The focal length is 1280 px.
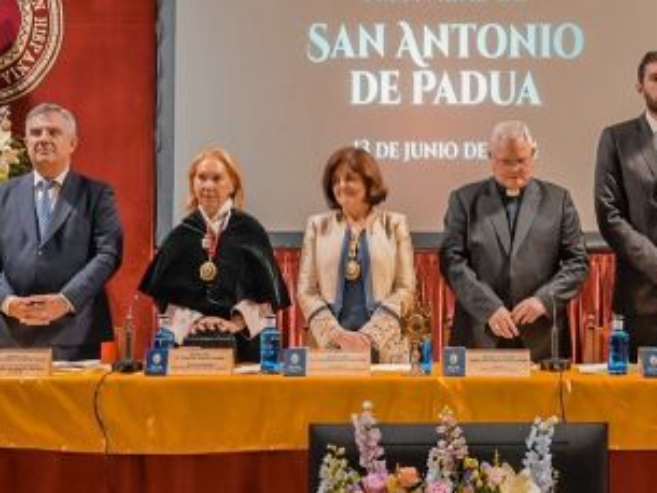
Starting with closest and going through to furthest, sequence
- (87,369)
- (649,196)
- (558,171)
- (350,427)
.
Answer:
(350,427), (87,369), (649,196), (558,171)

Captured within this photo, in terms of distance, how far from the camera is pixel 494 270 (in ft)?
15.3

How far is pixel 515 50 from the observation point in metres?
6.64

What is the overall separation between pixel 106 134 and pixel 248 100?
0.79m

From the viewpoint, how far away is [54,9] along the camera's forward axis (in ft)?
22.7

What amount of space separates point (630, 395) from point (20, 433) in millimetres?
1834

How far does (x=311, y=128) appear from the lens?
6.71 meters

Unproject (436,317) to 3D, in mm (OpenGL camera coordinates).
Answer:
(573, -379, -6813)

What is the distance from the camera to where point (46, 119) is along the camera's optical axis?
15.9ft

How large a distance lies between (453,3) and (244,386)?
3.36 meters

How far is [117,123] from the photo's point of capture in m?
6.93

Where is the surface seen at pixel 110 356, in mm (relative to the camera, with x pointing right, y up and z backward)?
(-1084, -551, -6603)

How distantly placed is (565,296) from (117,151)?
317 cm

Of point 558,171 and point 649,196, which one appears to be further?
point 558,171

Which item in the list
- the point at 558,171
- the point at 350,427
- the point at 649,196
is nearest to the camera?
the point at 350,427

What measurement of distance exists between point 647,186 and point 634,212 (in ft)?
0.38

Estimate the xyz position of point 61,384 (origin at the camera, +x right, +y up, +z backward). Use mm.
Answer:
(-793, -412, -3953)

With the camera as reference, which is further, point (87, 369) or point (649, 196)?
point (649, 196)

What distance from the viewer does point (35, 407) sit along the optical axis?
3968 millimetres

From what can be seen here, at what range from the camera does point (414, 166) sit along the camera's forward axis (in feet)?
21.8

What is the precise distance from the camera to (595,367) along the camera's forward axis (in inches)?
166

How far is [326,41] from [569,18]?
128 centimetres

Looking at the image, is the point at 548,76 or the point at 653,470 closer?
the point at 653,470
